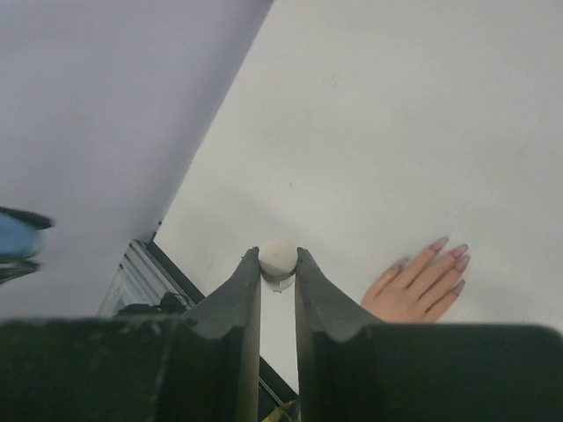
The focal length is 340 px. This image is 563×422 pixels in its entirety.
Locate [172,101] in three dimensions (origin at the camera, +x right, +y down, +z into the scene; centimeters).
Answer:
(-25.1, -26.1, 78.3)

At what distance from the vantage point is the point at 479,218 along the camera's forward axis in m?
0.422

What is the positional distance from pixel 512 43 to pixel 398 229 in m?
0.284

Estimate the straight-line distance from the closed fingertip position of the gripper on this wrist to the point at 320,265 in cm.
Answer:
39.8

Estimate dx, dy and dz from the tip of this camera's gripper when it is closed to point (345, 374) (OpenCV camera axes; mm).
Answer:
(10, 3, -104)

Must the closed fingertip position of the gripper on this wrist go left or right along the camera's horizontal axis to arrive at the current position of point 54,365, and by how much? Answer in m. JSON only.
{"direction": "left", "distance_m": 0.020}

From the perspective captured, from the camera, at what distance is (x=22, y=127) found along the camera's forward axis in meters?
0.619

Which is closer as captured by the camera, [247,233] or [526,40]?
[526,40]

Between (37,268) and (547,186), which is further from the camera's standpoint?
(547,186)

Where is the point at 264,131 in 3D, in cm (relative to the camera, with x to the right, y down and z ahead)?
(-3.6, -16.6, 67.9)

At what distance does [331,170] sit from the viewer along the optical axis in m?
0.566

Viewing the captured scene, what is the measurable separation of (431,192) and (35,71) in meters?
0.685

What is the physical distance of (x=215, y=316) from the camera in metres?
0.078

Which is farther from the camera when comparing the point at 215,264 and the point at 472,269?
the point at 215,264

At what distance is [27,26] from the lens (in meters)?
0.564

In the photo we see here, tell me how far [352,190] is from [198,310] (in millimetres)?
474

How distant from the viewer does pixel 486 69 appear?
0.457 metres

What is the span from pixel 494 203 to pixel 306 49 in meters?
0.447

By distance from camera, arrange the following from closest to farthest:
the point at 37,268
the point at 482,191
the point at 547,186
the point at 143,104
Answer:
the point at 37,268 < the point at 547,186 < the point at 482,191 < the point at 143,104

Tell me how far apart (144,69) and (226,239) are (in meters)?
0.396

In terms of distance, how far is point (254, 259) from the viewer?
128 millimetres

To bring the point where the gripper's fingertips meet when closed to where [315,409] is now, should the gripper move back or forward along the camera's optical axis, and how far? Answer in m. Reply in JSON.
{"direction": "back", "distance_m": 0.080}

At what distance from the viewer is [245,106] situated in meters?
0.731

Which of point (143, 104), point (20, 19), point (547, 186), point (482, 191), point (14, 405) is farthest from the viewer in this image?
point (143, 104)

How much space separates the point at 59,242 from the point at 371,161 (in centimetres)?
68.6

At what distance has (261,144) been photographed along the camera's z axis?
67.6 centimetres

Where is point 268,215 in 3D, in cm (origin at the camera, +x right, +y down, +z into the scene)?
(-2.5, 0.1, 62.3)
